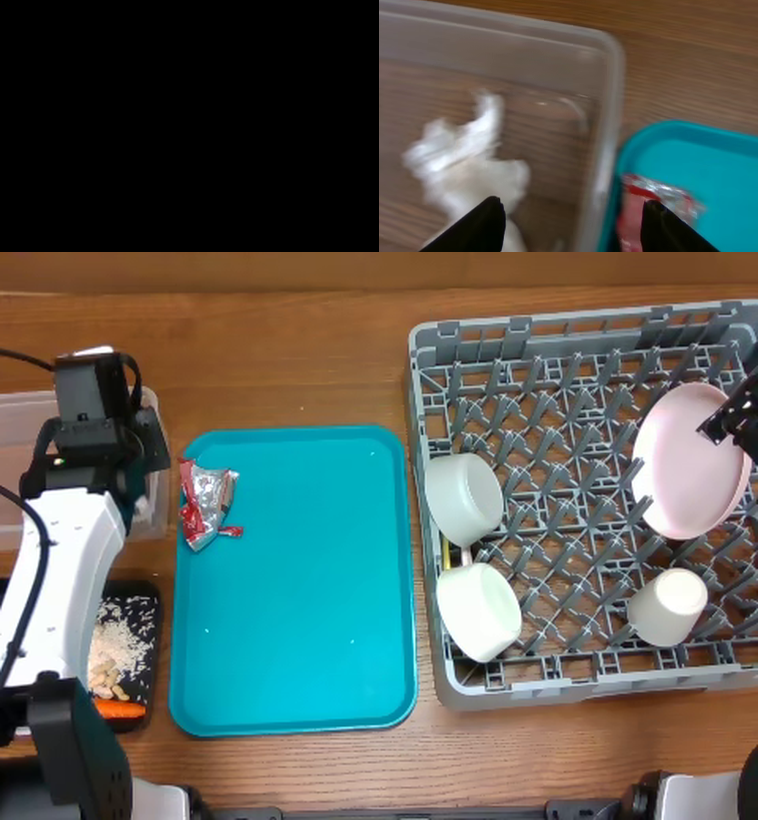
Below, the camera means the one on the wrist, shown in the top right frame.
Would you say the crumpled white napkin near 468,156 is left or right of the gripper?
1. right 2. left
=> 2. left
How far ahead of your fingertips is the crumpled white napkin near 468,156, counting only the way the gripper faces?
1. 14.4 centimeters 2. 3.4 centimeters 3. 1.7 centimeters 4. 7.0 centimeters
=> 1. 14.4 centimeters
